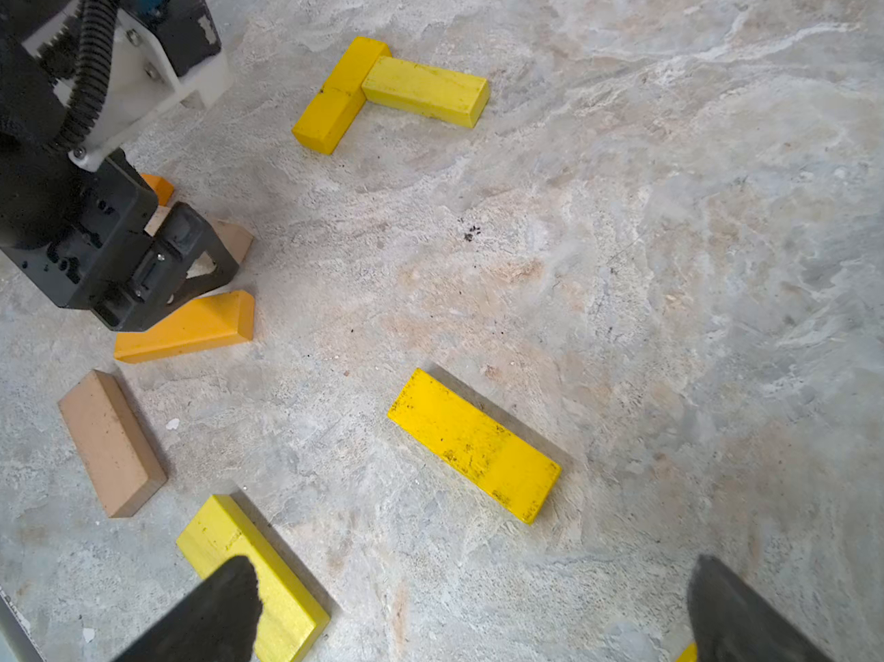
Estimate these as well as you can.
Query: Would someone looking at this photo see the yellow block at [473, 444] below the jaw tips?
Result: No.
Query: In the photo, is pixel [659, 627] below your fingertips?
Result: Yes.
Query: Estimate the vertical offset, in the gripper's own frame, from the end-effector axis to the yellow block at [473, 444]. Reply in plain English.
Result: You'd move 2.9 inches down.
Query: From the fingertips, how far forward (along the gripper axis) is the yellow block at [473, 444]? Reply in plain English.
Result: 4.7 inches from the fingertips.
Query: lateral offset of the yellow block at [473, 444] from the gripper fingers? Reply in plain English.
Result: Looks like 0.1 inches right.
